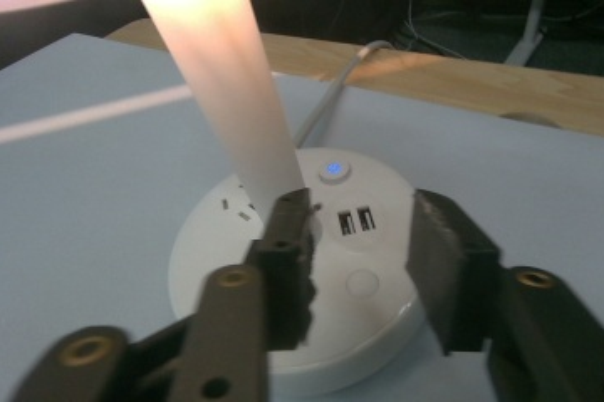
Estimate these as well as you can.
In this image, is the round button @ 363,282 narrower than 2.9 centimeters? (yes/no)

Yes.

Give me the depth of the round button @ 363,282. Give it in cm.

13.8 centimeters.

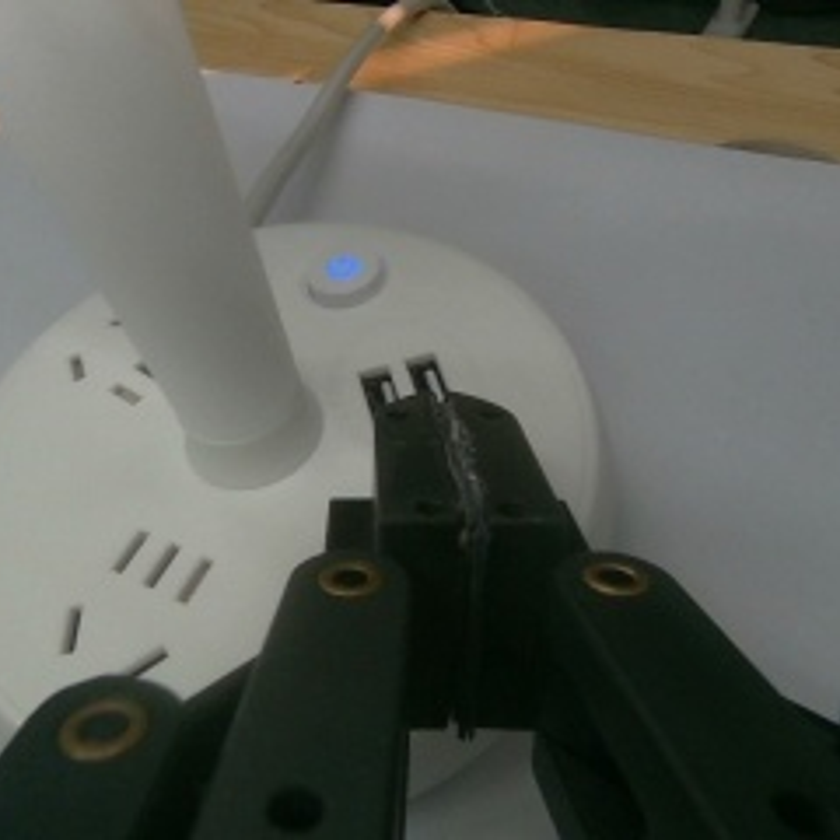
Give me the depth of the little blue-lit button @ 344,278. Give it in cm.

15.0 centimeters.

